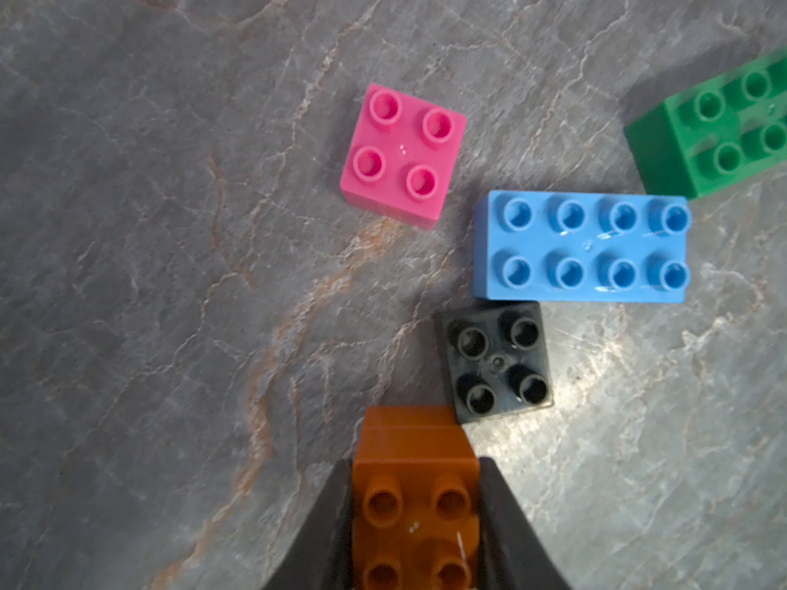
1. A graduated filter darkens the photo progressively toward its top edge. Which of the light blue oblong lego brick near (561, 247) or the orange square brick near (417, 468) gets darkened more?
the light blue oblong lego brick
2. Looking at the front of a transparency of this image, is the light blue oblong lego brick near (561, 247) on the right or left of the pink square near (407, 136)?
right
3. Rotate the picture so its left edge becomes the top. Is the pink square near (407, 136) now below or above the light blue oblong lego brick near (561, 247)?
above
